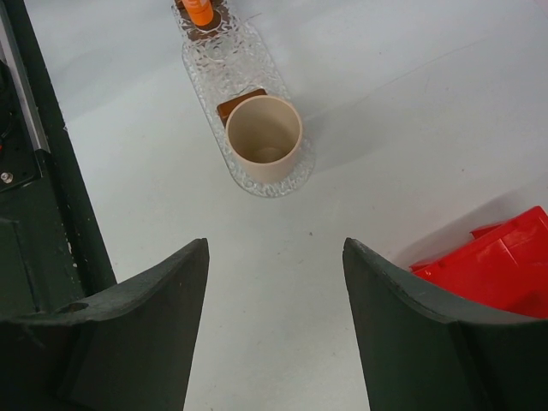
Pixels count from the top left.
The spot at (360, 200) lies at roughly 43 cm from the camera.
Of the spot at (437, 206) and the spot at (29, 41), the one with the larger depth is the spot at (29, 41).
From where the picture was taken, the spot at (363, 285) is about 12 cm away.
